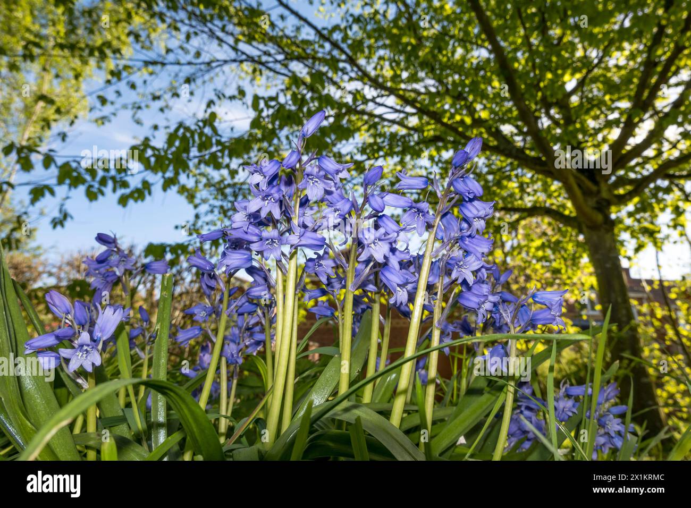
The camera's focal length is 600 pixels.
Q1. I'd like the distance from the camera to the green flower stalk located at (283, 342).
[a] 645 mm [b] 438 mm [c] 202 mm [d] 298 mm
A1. [b] 438 mm

